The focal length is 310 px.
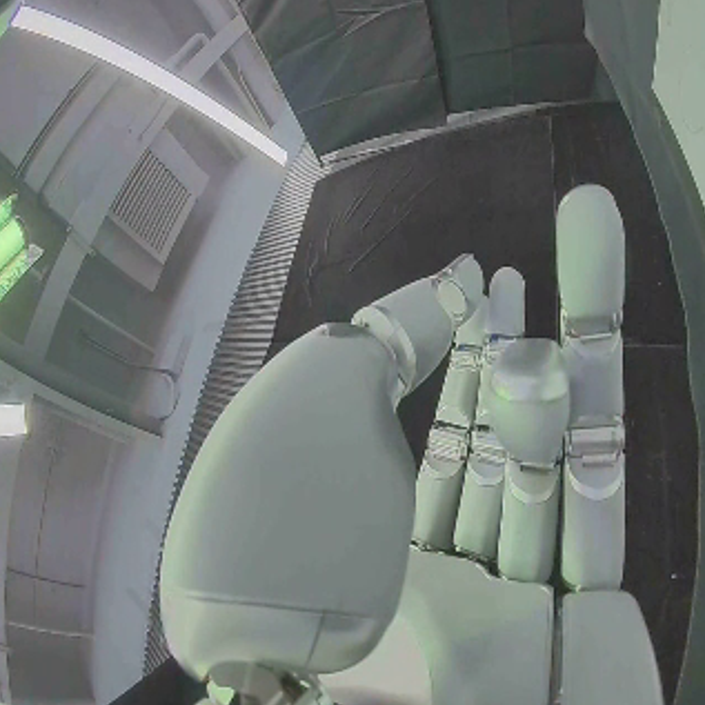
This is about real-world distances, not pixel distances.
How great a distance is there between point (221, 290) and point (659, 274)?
184.2cm

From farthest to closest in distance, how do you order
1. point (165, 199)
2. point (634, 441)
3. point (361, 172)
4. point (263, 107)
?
point (263, 107) > point (165, 199) > point (361, 172) > point (634, 441)

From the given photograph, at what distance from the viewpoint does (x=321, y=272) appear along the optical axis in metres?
1.15

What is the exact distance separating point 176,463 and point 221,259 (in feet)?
3.08

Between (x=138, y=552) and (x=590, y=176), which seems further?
(x=138, y=552)

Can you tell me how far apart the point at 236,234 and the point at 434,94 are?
124.6 cm

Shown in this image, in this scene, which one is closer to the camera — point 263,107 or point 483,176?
point 483,176

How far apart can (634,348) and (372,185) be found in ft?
3.36

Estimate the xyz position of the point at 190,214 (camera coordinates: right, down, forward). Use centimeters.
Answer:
(-104.6, -70.5, 173.3)

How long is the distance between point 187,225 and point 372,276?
56.54 inches

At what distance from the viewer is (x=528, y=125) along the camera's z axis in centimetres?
84.7

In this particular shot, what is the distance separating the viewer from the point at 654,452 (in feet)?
1.42

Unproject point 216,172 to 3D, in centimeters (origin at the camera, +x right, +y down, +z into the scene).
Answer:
(-95.0, -98.8, 186.1)

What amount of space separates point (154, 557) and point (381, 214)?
5.545ft

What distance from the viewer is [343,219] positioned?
3.897 ft

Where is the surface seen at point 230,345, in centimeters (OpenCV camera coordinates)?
(-57.2, -3.0, 135.8)

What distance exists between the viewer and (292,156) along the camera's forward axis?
1.70 m

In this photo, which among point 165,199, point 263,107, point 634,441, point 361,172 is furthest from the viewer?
point 263,107

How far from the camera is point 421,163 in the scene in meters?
1.05

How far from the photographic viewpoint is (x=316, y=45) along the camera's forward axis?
88.0cm

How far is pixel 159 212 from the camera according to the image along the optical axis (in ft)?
5.10

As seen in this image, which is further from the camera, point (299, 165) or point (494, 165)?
point (299, 165)

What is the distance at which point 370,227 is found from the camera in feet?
3.54
